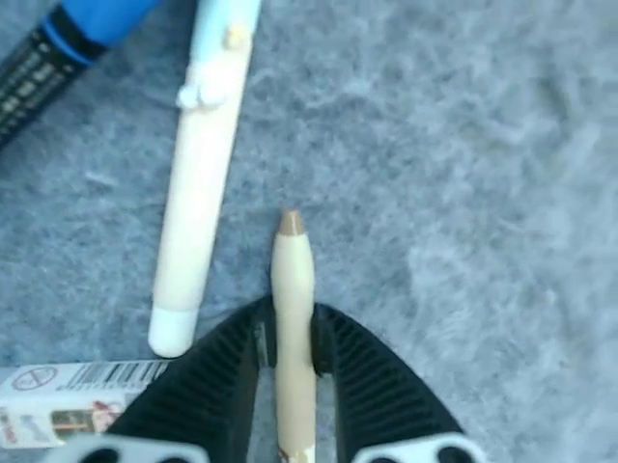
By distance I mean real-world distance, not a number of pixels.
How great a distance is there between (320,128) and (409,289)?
0.159 feet

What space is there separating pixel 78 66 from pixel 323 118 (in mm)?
51

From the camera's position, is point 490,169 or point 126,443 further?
point 490,169

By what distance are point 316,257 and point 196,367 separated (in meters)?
0.039

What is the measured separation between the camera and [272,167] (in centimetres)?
10.5

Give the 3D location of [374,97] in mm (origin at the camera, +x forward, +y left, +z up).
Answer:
(101, -12, 31)

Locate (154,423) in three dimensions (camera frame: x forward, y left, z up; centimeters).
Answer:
(8.2, 3.1, -3.6)

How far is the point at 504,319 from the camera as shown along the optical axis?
0.391 ft

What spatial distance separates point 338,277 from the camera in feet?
0.376

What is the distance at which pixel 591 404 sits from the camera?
12.9 centimetres

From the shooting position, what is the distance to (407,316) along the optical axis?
0.119 metres

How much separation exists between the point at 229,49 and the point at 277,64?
13 millimetres

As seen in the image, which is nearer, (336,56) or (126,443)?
(126,443)

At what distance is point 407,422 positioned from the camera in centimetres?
8.5

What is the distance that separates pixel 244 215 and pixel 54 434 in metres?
0.075

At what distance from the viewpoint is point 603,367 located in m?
0.125

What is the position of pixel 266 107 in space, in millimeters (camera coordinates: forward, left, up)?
(101, 12, 29)

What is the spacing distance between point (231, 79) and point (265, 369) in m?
0.075

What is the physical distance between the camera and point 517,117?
10.3cm

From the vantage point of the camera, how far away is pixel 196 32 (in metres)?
0.091
